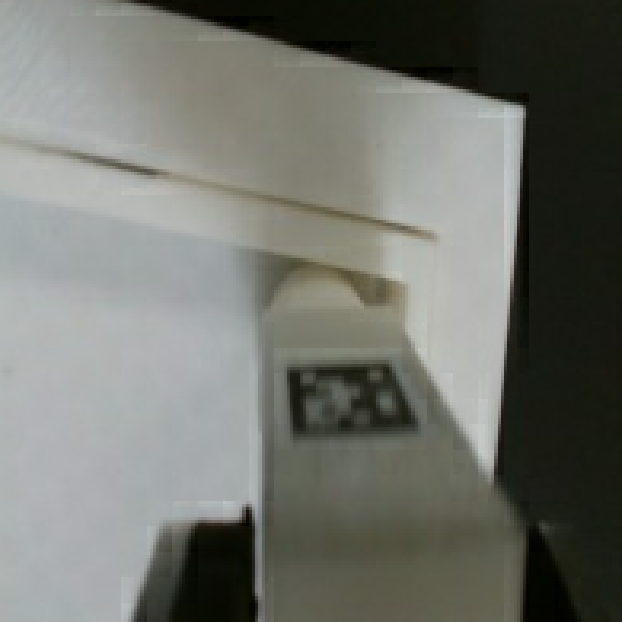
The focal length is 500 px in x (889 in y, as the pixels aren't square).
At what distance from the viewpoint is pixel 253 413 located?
0.492 ft

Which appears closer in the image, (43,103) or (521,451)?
(43,103)

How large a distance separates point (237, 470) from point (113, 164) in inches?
2.42

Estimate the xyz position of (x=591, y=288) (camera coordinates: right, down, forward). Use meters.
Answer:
(0.090, -0.004, 0.159)

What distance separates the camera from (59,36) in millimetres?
113

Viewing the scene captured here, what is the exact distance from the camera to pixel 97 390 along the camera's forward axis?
145 millimetres

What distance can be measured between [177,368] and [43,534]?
1.82 inches

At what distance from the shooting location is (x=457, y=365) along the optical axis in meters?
0.127

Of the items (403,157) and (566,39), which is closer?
(403,157)

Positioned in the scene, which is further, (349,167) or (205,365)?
(205,365)

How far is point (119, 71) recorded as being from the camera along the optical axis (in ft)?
0.376

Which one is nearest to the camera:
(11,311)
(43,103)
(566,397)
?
(43,103)

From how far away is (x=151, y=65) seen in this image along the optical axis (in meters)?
0.115

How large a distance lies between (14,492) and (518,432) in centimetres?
15.1

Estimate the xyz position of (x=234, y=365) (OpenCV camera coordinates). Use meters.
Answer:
(-0.022, 0.009, 0.148)

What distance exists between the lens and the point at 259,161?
119mm

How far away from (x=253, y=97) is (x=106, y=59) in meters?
0.032

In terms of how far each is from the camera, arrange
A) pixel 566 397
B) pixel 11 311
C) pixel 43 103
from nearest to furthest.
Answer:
pixel 43 103 → pixel 11 311 → pixel 566 397

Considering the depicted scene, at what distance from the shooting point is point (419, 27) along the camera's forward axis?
146 mm

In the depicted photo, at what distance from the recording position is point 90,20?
4.44 inches

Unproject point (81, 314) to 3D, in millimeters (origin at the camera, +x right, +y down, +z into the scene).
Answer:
(-64, 0, 143)

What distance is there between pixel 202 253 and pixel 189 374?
0.066ft

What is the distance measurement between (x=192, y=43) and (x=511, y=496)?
0.408ft
